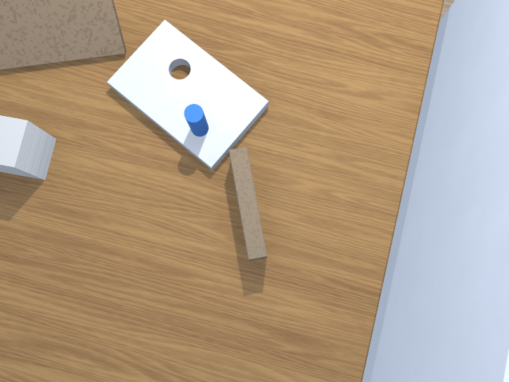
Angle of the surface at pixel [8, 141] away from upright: 90 degrees
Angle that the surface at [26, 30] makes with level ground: 43 degrees
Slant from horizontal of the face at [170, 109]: 0 degrees
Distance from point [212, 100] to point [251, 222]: 14.5 cm
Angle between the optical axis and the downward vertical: 10 degrees
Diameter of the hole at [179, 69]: 2.4 cm
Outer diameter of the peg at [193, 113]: 1.9 cm
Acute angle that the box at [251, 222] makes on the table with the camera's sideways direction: 80 degrees
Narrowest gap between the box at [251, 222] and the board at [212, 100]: 0.8 cm
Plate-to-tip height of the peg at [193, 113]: 4.8 cm
